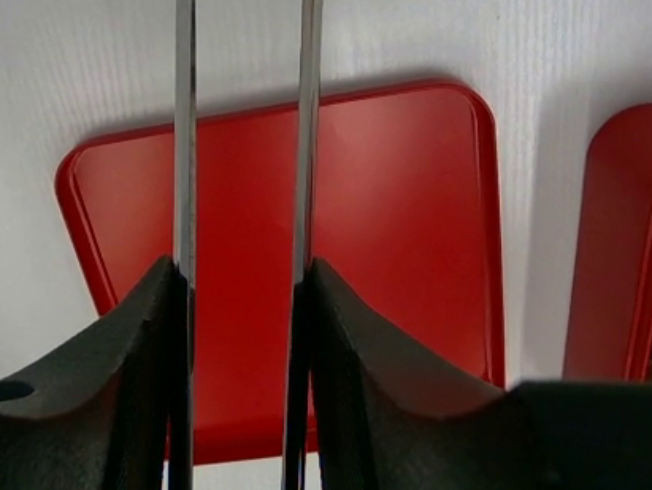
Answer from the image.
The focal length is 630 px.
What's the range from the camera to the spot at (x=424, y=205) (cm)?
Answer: 28.0 cm
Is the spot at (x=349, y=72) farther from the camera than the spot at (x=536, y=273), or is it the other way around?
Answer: the spot at (x=536, y=273)
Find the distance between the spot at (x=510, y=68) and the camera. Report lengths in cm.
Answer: 25.4 cm
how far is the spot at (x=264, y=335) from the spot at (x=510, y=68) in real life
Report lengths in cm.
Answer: 16.5 cm
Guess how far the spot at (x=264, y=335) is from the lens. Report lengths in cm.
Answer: 30.9 cm
